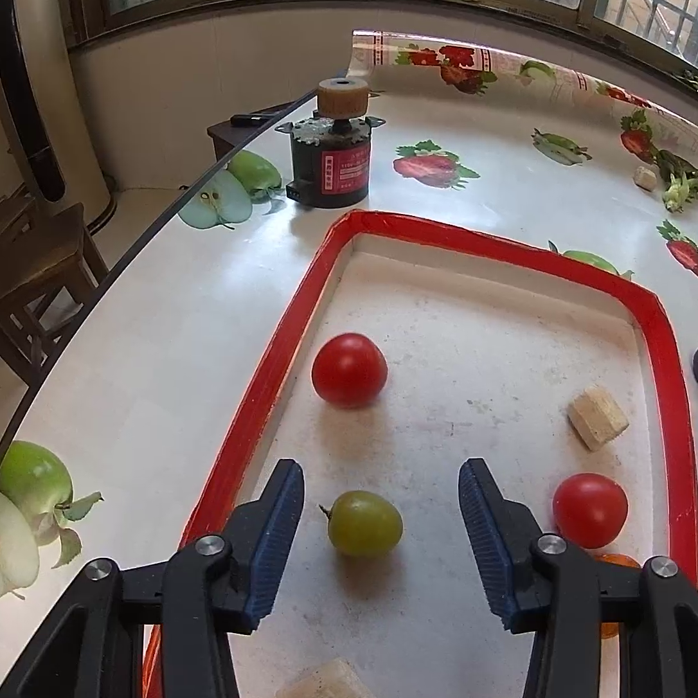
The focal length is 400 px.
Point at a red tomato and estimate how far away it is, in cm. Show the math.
Position in the image: (348, 372)
Opposite edges: (322, 398), (375, 345)
Size in pixels = √((375 - 322)² + (398 - 345)²) = 75 px
True size ≈ 3.2 cm
Distance = focal length × true size / size in pixels = 400 × 3.2 / 75 = 17.1 cm
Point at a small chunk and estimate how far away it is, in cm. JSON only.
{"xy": [598, 419], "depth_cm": 16.3}
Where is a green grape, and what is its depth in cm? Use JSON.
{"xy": [366, 526], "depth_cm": 13.3}
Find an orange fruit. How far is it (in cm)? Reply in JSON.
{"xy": [608, 630], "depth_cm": 11.8}
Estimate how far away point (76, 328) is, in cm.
17.3
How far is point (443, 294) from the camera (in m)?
0.226
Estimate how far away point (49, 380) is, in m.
0.155
